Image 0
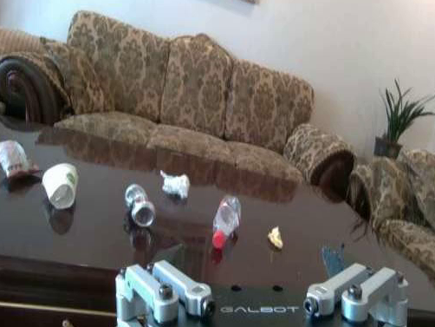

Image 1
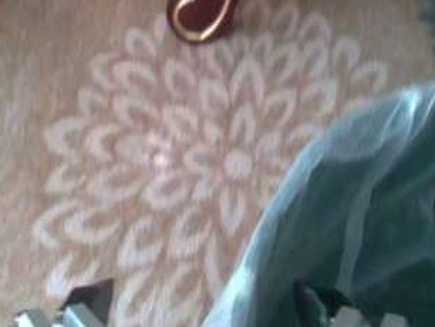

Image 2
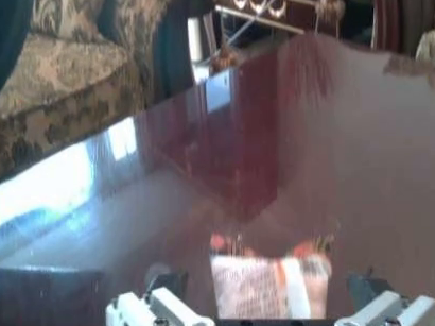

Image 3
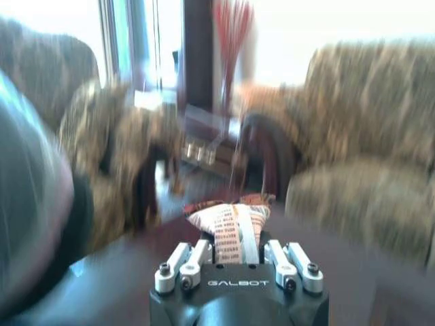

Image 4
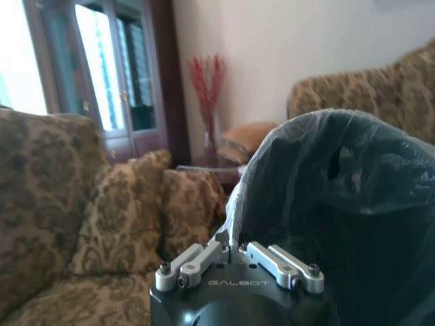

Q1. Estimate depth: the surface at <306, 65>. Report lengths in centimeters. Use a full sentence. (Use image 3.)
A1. The photo places the surface at <306, 65> at a depth of 186 centimetres.

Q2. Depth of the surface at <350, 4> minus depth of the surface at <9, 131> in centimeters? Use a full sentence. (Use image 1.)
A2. The surface at <350, 4> is farther from the camera than the surface at <9, 131> by 11 centimetres.

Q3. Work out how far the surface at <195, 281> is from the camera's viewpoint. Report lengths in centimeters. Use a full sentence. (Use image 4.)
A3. The estimated depth of the surface at <195, 281> from the camera is 13 centimetres.

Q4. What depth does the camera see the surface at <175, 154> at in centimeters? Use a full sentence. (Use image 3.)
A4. The photo places the surface at <175, 154> at a depth of 112 centimetres.

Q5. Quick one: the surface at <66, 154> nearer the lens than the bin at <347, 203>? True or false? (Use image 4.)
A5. False

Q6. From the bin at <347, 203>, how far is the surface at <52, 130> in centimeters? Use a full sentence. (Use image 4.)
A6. distance from the bin at <347, 203> to the surface at <52, 130> is roughly 121 centimetres

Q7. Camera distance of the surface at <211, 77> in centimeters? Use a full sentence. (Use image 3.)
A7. The surface at <211, 77> sits 250 centimetres from the camera.

